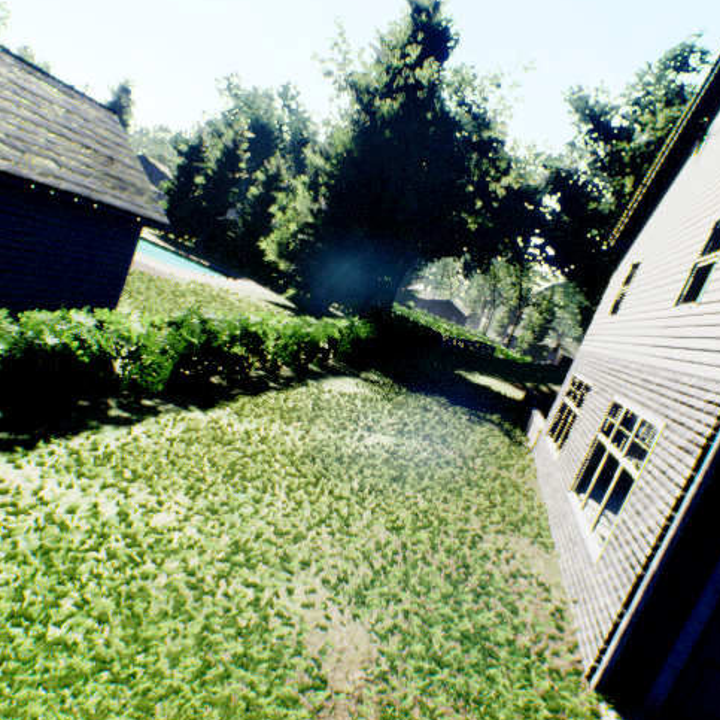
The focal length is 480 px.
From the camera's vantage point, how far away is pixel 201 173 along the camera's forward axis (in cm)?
5195

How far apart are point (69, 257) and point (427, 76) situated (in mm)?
22260

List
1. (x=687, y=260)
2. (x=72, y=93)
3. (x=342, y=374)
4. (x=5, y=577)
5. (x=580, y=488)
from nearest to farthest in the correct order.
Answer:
(x=5, y=577), (x=687, y=260), (x=580, y=488), (x=72, y=93), (x=342, y=374)

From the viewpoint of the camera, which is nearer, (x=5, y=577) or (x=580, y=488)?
(x=5, y=577)

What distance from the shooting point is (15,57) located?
1077cm

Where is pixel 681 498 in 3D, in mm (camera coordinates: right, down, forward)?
(3335, 1429, 4818)

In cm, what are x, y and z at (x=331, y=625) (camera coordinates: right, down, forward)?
(-28, 276, 507)

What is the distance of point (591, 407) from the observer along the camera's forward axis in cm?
988

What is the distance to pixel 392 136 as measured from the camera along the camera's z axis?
30.0 metres

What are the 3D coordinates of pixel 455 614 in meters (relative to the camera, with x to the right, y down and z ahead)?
(1.11, 2.93, 5.52)

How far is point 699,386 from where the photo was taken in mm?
5338

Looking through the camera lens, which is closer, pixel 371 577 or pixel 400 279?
pixel 371 577

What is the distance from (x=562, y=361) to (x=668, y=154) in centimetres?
6372

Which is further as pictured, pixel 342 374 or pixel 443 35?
pixel 443 35

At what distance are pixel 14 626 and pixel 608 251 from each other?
49.9 meters

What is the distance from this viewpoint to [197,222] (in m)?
49.2

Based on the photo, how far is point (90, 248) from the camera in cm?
1155

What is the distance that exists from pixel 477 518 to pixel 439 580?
2.57 metres

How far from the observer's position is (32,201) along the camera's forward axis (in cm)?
986

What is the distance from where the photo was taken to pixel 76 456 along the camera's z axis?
688 cm

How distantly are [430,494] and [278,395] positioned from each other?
18.7 feet

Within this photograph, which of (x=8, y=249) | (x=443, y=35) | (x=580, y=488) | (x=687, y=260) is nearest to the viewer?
(x=687, y=260)

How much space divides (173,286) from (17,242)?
1444cm
